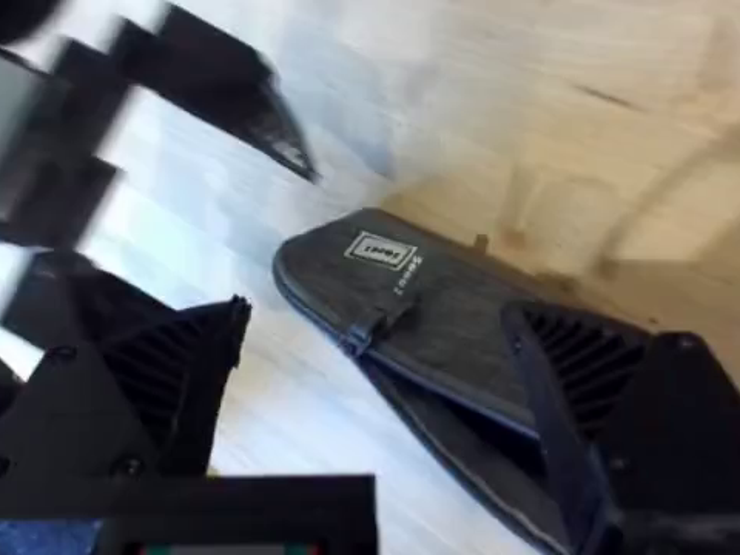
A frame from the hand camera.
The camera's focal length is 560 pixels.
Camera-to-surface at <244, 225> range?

412 millimeters

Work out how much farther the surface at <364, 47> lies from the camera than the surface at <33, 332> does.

67 millimeters

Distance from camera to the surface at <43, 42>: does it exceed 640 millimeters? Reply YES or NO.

NO

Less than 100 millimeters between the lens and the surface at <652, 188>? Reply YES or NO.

NO

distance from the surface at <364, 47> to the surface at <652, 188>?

185 millimeters

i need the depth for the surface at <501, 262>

312 millimeters

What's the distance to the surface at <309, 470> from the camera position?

414 millimeters

